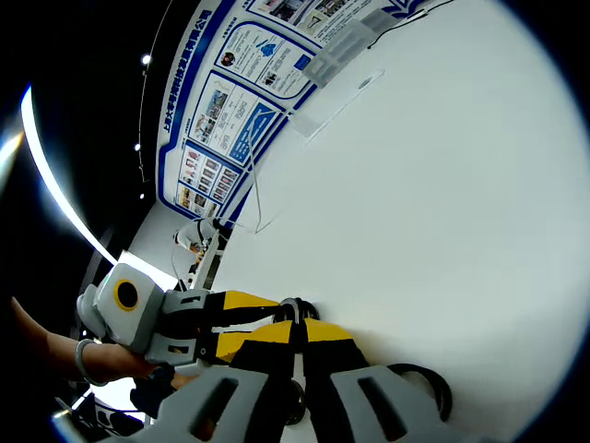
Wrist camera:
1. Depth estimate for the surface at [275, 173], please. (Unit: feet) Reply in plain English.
1.9 ft from the camera.
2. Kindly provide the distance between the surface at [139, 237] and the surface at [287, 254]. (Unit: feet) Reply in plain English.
I'd say 15.5 ft.
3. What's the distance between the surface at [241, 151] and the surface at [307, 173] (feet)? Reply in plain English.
roughly 8.2 ft
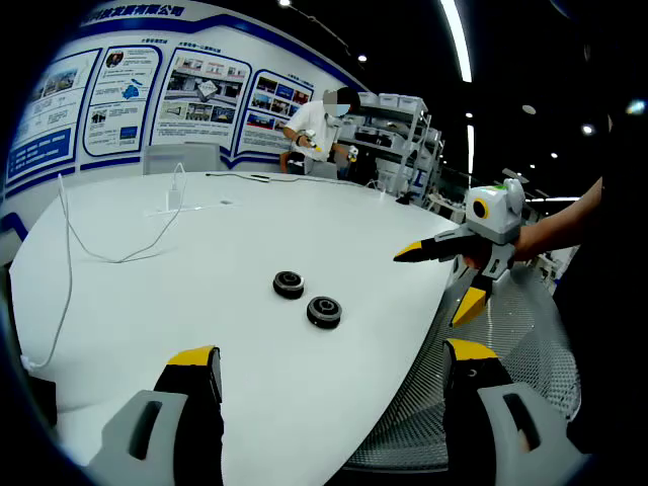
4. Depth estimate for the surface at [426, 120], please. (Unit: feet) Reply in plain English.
7.5 ft from the camera.
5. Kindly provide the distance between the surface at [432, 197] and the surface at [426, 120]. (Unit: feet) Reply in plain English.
I'd say 9.7 ft.
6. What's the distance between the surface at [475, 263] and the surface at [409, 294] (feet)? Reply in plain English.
roughly 0.5 ft
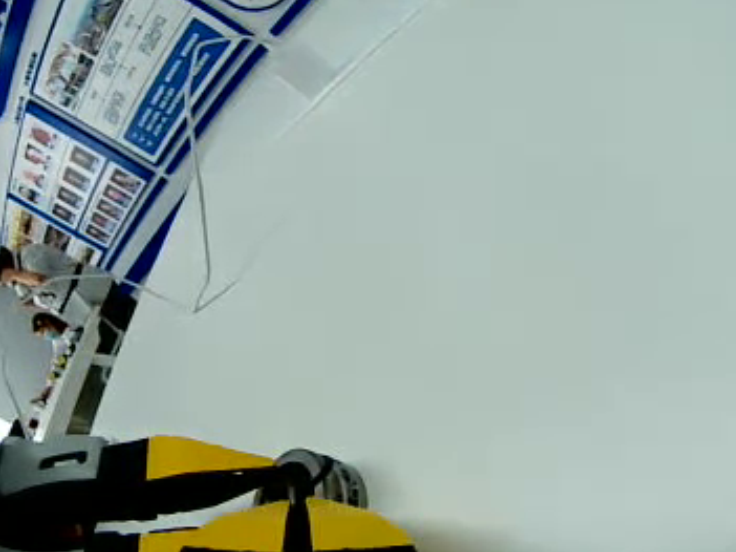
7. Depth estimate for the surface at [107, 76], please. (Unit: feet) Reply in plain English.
6.6 ft from the camera.
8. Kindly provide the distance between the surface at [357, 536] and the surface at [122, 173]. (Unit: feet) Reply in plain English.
I'd say 10.0 ft.
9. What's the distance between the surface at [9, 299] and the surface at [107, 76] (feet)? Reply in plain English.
roughly 9.0 ft
